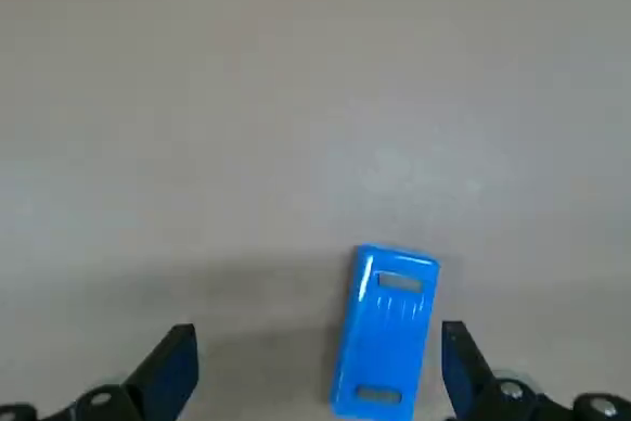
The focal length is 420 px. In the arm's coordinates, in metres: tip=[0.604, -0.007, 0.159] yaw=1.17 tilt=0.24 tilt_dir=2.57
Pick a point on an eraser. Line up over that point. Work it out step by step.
Eraser: at (384, 335)
Going straight down, the gripper lands at: (327, 278)
Error right in the image ≈ 0.037 m
Error up in the image ≈ -0.034 m
Image right, in the arm's axes = (cos(yaw), sin(yaw)) = (cos(1.17), sin(1.17)) = (0.390, 0.921)
Image up, in the arm's axes = (-sin(yaw), cos(yaw)) = (-0.921, 0.390)
Move = error right × image right + error up × image up = 0.037 × (0.390, 0.921) + (-0.034) × (-0.921, 0.390) = (0.046, 0.021) m
Target = tip + move = (0.604, -0.007) + (0.046, 0.021) = (0.650, 0.014) m
Length of the move = √(0.046² + 0.021²) = 0.051 m
Lined up before moving (within 0.02 m)? 0.051 ≥ 0.02, so no
